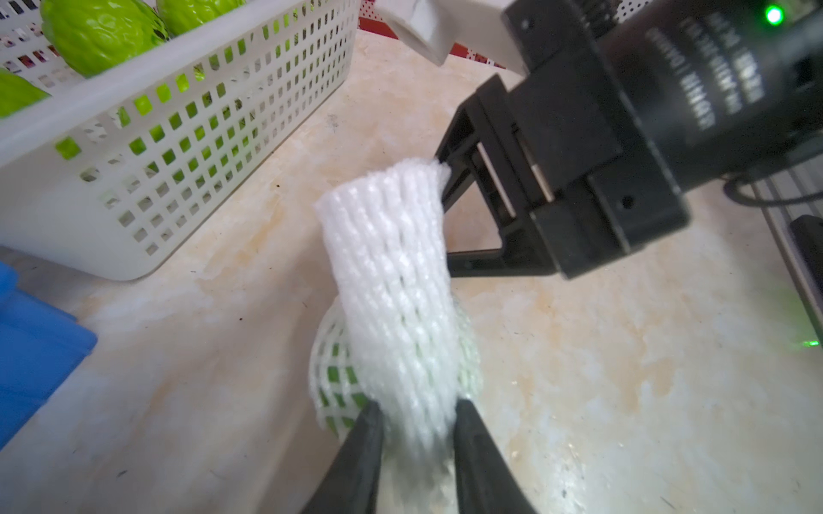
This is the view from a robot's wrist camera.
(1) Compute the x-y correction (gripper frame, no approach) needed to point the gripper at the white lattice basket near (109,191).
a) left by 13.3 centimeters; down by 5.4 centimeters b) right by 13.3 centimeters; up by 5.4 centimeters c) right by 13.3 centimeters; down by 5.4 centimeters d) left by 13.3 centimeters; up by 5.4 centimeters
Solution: d) left by 13.3 centimeters; up by 5.4 centimeters
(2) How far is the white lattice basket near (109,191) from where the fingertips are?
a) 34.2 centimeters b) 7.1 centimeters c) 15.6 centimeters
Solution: c) 15.6 centimeters
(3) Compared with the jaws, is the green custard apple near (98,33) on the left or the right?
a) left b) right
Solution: a) left
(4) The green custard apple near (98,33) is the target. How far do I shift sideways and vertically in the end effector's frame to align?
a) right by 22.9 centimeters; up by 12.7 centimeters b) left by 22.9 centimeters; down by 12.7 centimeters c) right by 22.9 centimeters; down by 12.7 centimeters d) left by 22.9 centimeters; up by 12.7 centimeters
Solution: d) left by 22.9 centimeters; up by 12.7 centimeters
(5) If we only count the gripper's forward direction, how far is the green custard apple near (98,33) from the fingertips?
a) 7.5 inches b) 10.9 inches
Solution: a) 7.5 inches
